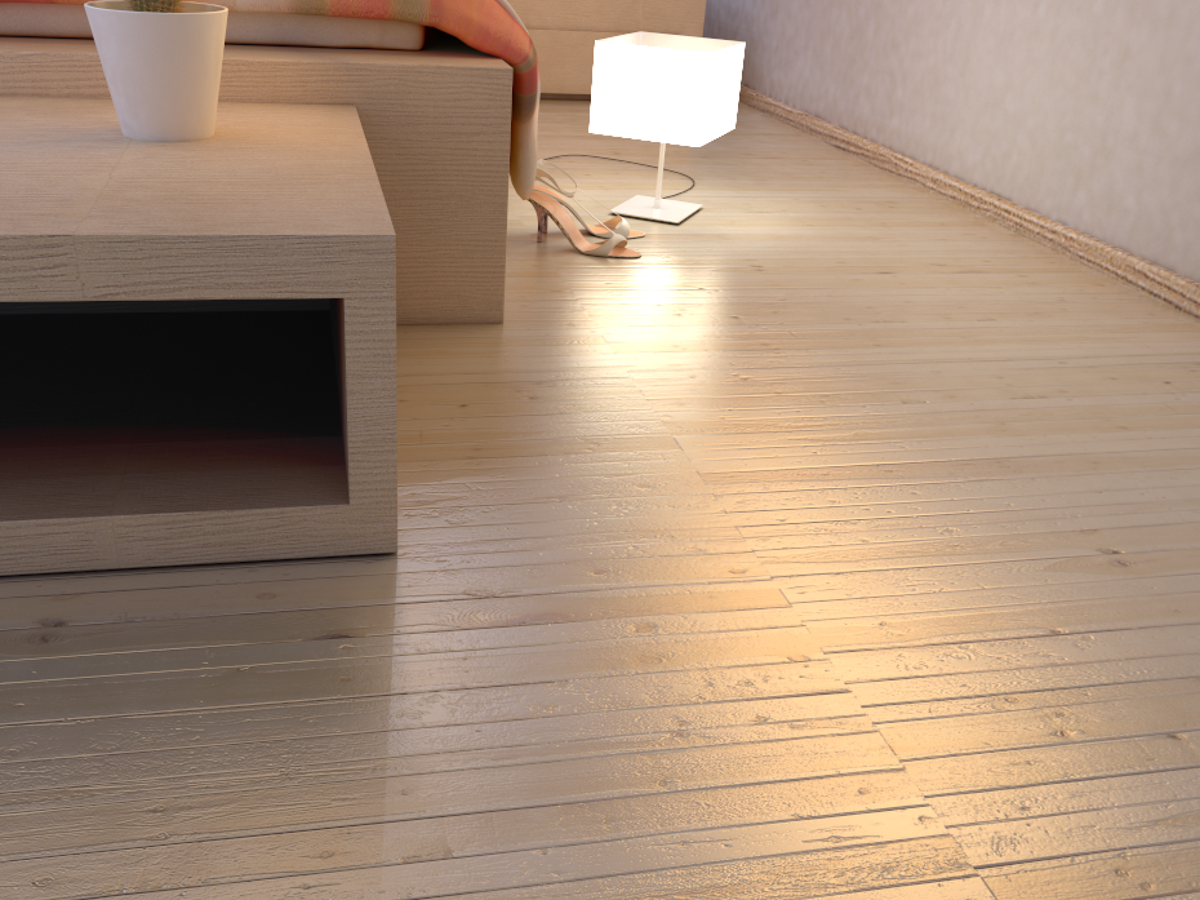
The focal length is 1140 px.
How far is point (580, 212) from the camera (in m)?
2.10
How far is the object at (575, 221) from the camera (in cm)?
204.8
